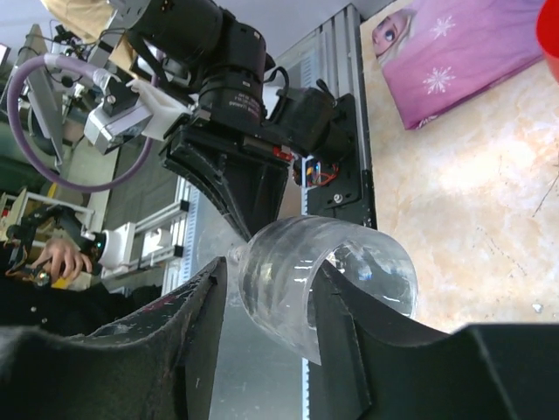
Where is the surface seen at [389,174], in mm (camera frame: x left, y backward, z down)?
(-158, -490, -55)

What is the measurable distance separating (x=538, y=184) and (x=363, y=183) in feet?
0.708

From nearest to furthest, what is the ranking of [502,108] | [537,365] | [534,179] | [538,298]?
[537,365]
[538,298]
[534,179]
[502,108]

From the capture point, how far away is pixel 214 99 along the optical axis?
0.287 m

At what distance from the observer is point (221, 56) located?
29.6 centimetres

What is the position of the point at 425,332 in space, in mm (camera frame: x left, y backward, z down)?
(-17, -39, 14)

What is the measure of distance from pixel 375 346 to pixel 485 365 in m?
0.022

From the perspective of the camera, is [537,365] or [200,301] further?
[200,301]

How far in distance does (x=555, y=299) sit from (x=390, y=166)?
0.816 feet

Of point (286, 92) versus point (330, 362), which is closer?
point (330, 362)

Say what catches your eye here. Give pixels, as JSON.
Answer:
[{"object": "bowl", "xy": [288, 279]}]

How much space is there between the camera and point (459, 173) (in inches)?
16.50

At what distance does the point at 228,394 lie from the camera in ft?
1.940

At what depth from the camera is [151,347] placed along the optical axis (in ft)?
0.176

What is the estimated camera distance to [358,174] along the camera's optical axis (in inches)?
20.49

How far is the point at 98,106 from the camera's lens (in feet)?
0.791

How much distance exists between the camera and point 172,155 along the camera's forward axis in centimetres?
28.1

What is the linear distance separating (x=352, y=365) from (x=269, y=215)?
0.237m
